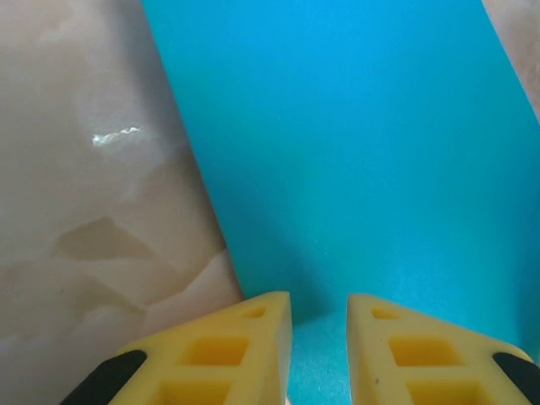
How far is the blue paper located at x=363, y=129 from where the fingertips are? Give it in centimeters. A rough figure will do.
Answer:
around 5 cm
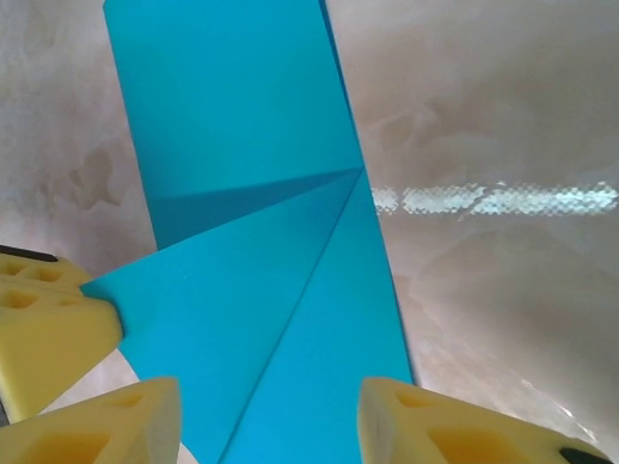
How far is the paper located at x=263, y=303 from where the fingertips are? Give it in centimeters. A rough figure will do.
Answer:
around 6 cm
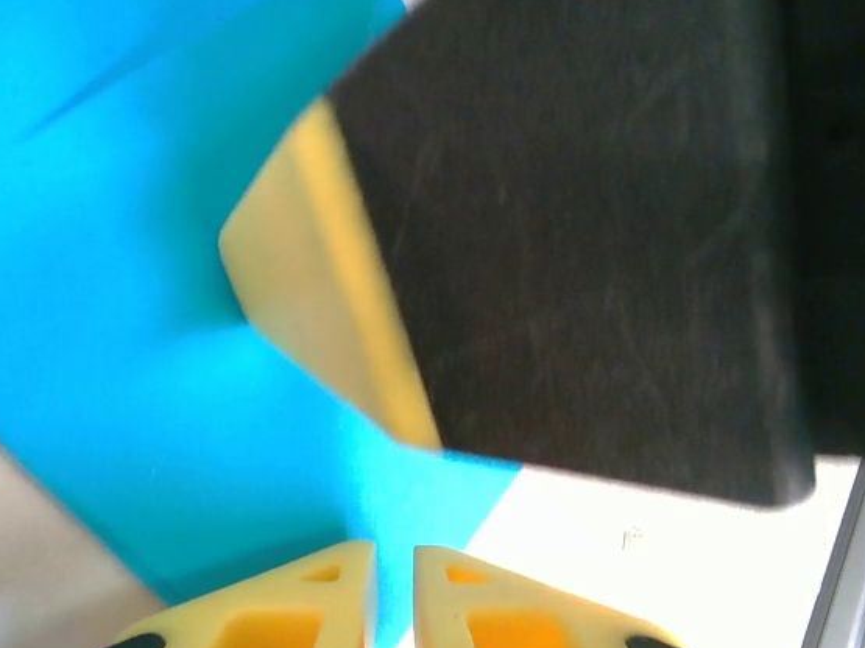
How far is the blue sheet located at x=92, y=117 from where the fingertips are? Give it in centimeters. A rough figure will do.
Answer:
around 8 cm
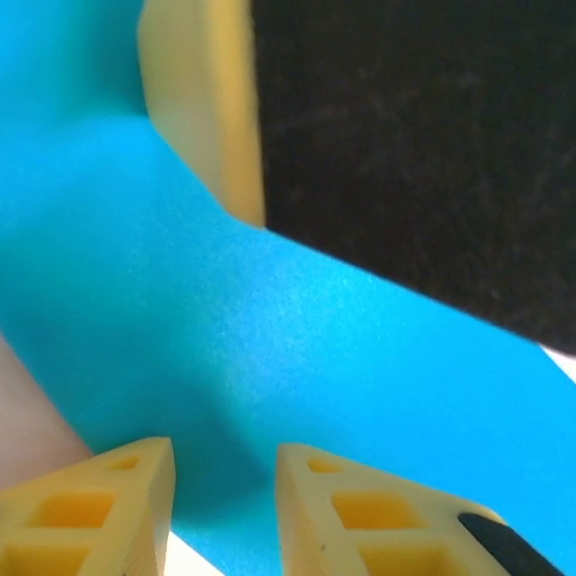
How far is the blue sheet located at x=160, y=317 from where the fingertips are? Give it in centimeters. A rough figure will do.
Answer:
around 3 cm
